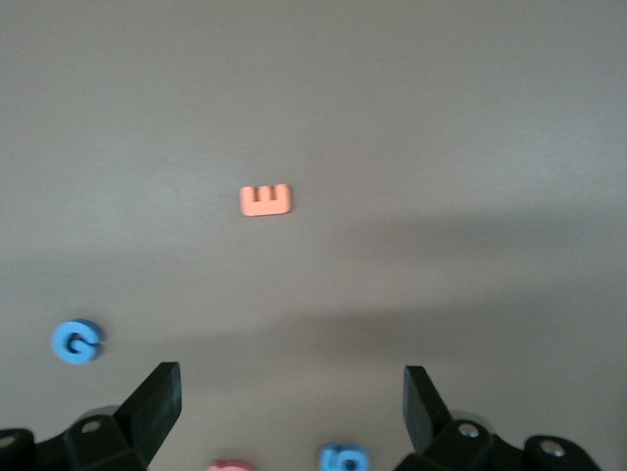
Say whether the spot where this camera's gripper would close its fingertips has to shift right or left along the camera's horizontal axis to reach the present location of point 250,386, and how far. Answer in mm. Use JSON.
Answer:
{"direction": "left", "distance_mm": 39}

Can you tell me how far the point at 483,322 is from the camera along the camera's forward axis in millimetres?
271

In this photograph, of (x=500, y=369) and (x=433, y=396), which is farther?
(x=500, y=369)

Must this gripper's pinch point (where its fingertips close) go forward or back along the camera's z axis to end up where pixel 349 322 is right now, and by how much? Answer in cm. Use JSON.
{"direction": "forward", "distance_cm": 11.0}

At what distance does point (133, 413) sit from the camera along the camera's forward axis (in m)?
0.115

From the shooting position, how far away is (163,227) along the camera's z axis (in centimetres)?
27.5

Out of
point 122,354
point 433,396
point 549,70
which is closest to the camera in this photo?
point 433,396

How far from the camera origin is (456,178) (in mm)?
266

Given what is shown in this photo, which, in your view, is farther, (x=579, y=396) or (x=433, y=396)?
(x=579, y=396)

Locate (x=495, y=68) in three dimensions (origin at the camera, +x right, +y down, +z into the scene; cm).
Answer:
(12.3, -11.8, 26.0)

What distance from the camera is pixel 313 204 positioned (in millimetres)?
270

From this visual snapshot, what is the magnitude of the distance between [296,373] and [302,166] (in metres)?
0.150

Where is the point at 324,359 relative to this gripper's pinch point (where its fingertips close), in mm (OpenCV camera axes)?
(16, 25, 113)

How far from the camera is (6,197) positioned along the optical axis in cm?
27.8

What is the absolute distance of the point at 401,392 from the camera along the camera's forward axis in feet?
0.908

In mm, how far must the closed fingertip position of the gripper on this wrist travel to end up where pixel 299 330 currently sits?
112

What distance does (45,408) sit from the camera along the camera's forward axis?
28.7cm

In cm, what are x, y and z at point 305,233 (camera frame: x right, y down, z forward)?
(-0.8, -0.5, 27.2)

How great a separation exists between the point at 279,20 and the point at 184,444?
0.317 meters

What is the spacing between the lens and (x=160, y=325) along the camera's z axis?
28.0 centimetres

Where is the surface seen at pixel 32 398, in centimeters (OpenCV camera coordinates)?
(-21.6, 12.1, 28.7)

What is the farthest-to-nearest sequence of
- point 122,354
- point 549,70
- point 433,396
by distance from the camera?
point 122,354, point 549,70, point 433,396

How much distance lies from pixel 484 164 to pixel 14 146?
339mm

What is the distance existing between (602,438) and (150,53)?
0.427 meters

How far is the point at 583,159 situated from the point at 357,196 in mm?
159

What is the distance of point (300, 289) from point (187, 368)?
0.103 m
